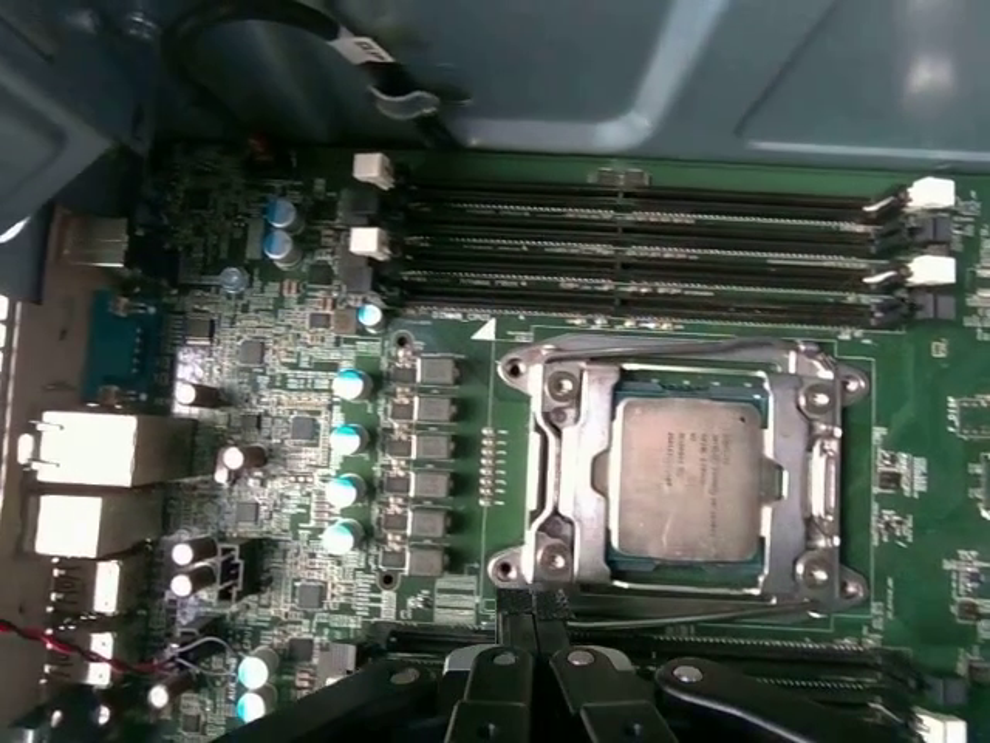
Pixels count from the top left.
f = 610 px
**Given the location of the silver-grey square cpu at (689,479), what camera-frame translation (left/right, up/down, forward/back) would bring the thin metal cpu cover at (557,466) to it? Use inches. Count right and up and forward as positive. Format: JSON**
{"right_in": 1.4, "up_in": -0.1, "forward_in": -0.1}

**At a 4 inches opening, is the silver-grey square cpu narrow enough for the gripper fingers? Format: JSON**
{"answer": true}

